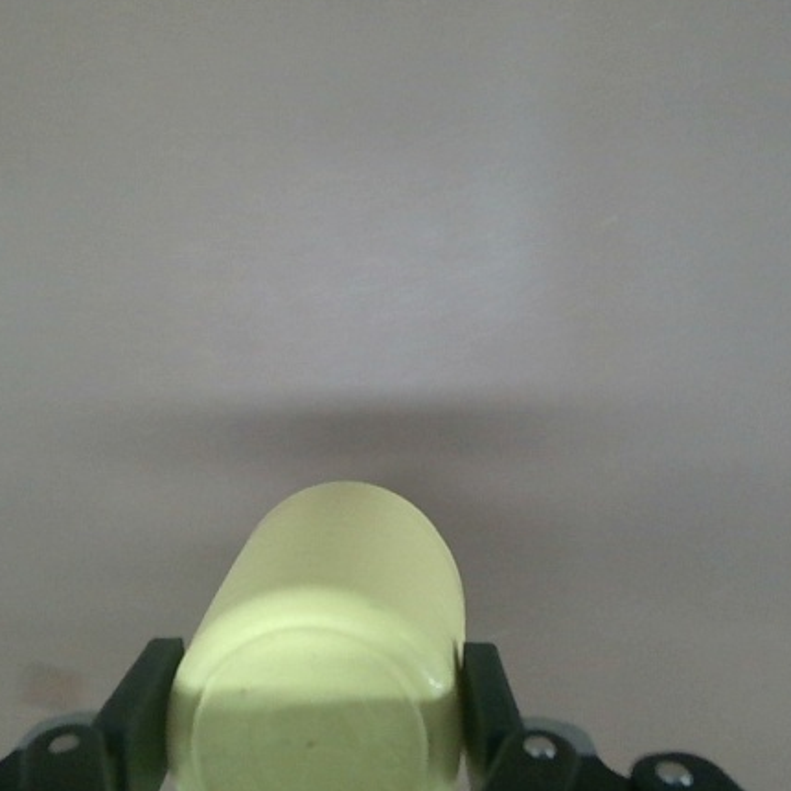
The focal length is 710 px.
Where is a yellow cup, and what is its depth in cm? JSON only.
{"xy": [315, 707], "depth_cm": 12.9}
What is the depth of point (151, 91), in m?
0.342
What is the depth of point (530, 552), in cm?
35.8
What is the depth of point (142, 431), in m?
0.358
